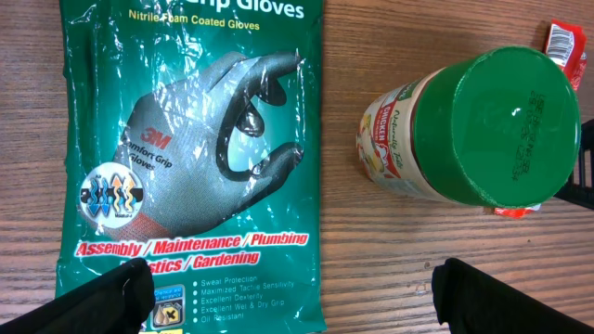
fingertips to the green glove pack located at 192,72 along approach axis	9 centimeters
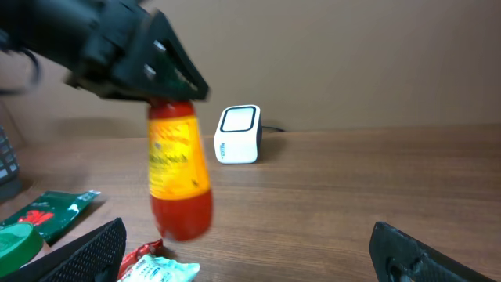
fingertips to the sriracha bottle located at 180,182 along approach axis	10 centimeters
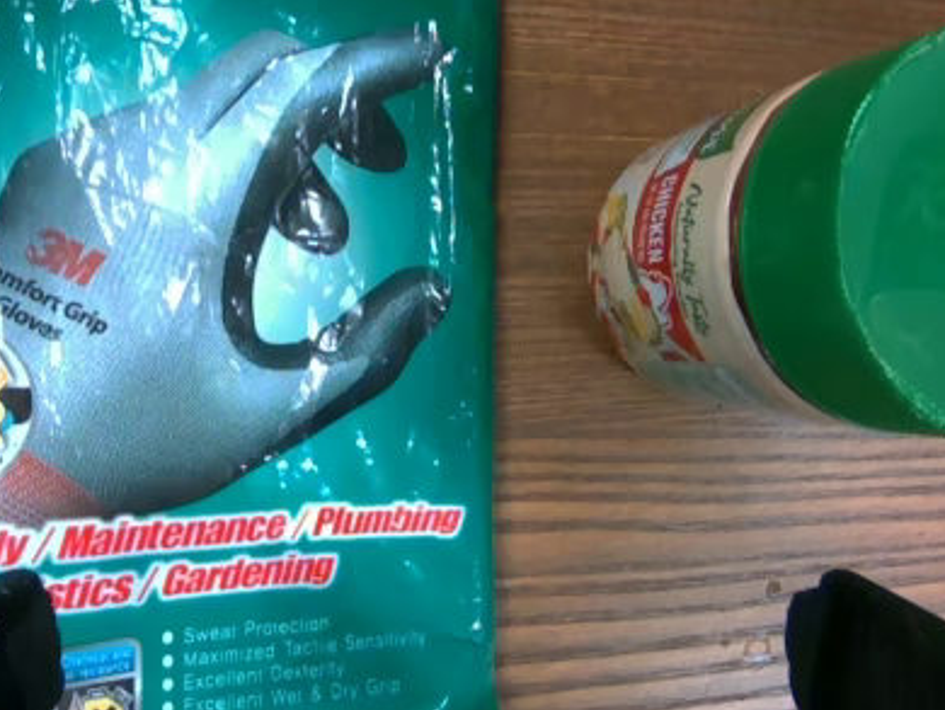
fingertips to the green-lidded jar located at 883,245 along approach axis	4 centimeters
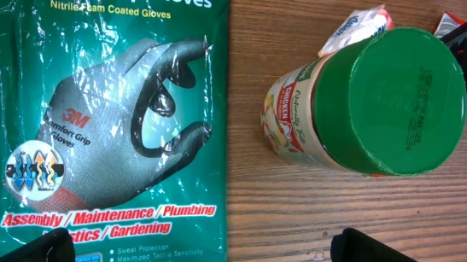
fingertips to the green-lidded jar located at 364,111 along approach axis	4 centimeters
